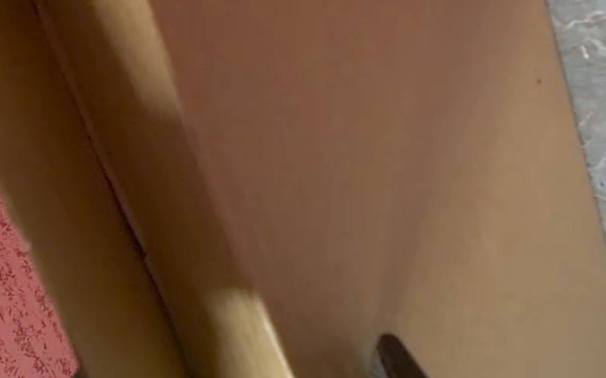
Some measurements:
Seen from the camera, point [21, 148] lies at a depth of 2.7 inches.
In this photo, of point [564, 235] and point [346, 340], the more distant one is point [564, 235].
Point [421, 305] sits 4.7 inches from the camera.
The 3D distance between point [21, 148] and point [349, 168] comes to 2.3 inches.
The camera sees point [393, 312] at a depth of 4.4 inches.
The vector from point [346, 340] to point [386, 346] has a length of 0.3 inches.
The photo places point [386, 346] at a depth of 3.9 inches.
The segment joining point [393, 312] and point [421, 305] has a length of 0.4 inches.
